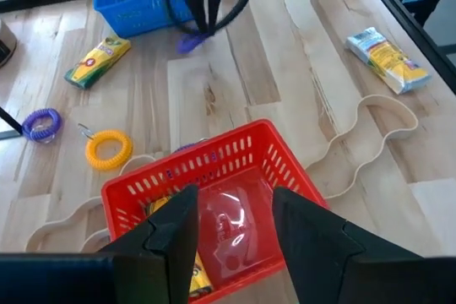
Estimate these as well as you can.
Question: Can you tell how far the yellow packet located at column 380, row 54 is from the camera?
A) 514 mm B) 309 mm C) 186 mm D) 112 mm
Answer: B

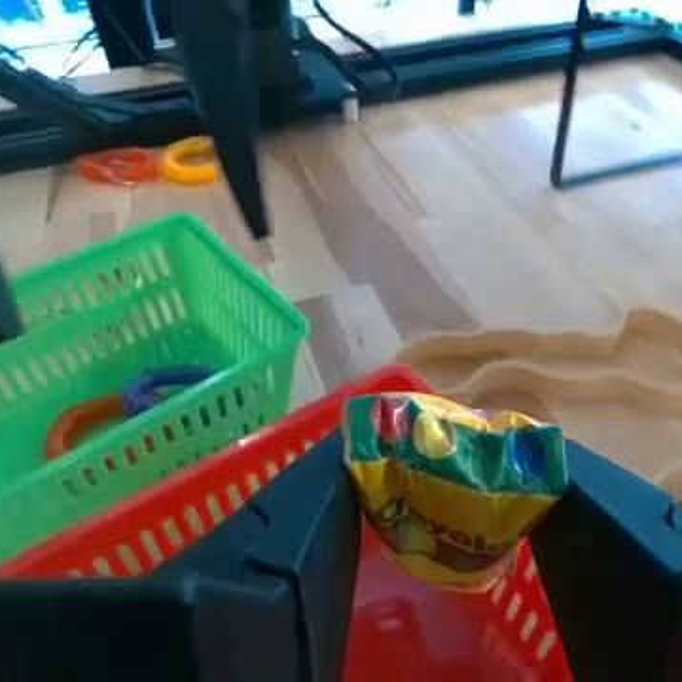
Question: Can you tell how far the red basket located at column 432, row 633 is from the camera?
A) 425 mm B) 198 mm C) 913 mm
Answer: B

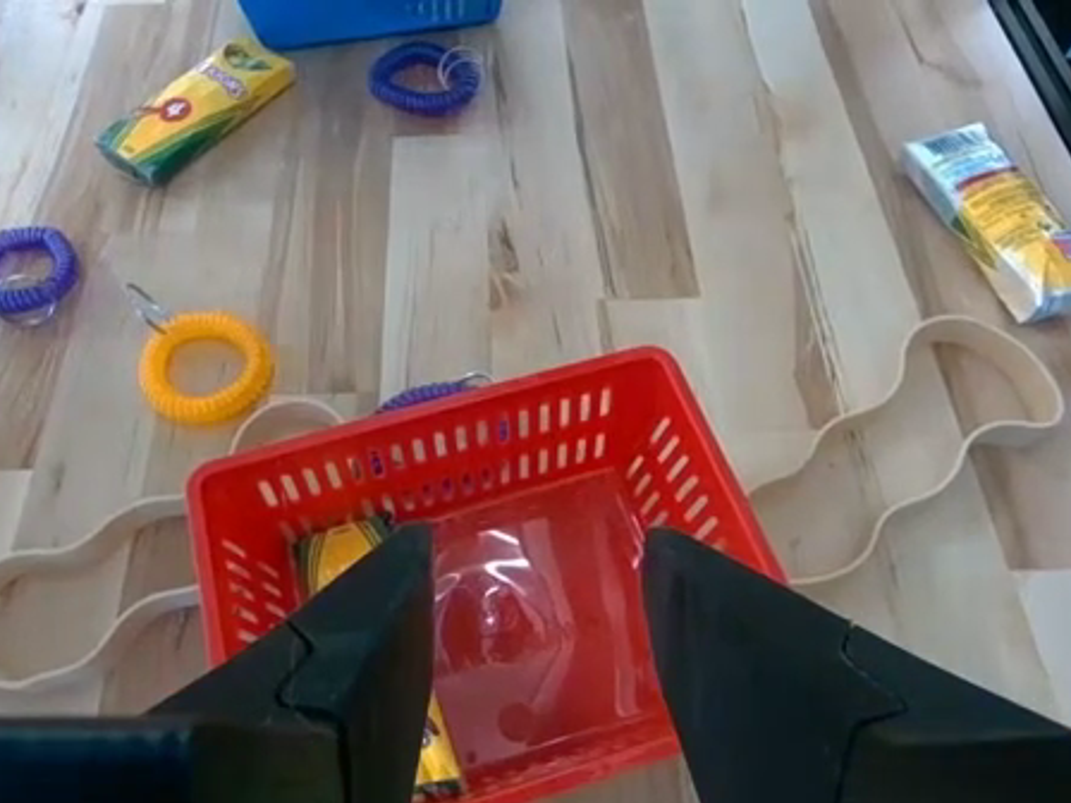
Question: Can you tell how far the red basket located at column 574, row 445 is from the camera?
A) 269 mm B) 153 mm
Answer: A

